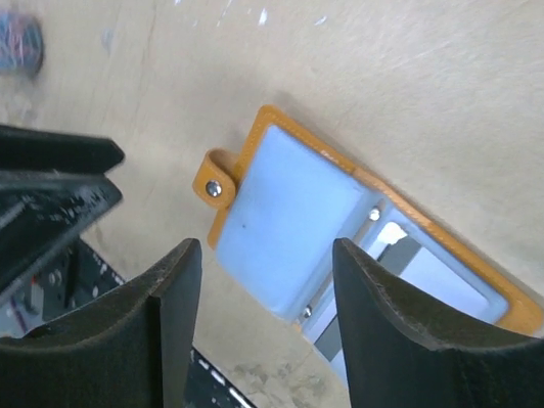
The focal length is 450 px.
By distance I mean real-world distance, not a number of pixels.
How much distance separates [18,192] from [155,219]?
16.2cm

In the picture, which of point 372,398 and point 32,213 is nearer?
point 372,398

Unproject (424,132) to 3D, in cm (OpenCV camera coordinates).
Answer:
(6.7, -3.1, 19.3)

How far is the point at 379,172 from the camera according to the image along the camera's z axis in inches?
8.25

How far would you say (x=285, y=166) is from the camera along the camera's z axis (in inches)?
8.65

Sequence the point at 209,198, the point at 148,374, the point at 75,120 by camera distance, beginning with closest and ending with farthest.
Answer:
the point at 148,374 < the point at 209,198 < the point at 75,120

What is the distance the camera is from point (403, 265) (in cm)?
19.9

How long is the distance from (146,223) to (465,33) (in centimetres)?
24.9

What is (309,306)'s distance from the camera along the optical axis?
0.238 m

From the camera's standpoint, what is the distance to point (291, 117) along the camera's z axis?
23.5cm

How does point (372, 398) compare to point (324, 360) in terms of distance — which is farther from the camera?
point (324, 360)

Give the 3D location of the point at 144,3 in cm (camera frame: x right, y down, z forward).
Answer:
(-8.5, -13.4, 29.4)

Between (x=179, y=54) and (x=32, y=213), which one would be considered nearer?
(x=32, y=213)

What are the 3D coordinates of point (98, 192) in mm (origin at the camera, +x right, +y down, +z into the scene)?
(-70, -5, 178)

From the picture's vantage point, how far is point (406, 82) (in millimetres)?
194

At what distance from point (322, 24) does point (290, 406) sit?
0.724 feet

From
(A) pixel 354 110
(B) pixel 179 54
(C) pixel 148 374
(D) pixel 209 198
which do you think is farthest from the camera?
(B) pixel 179 54

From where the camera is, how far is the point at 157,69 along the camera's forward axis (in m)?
0.297

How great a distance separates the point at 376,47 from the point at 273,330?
17.1cm

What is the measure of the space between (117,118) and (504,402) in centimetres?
33.4

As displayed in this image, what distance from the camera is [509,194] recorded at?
0.176 m

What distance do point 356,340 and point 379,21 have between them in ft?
0.485

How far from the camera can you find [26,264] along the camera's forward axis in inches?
7.10
